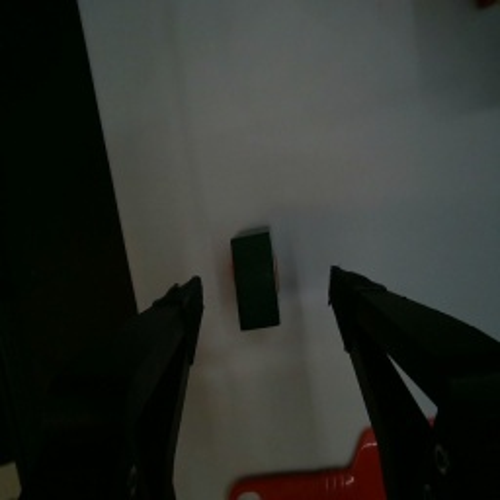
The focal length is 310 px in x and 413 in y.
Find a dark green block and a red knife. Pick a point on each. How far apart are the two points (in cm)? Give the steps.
Dark green block: pixel (254, 282), depth ~ 16.6 cm
Red knife: pixel (325, 477), depth ~ 19.3 cm
Difference in the image plane ~ 10.6 cm
Depth difference = 19.3 - 16.6 = 2.7 cm
Total distance = sqrt(difference in the image plane**2 + depth difference**2) = sqrt(10.6**2 + 2.7**2) = 10.9 cm
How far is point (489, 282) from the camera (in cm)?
17.6
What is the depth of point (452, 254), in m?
0.176
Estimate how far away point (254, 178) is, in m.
0.179
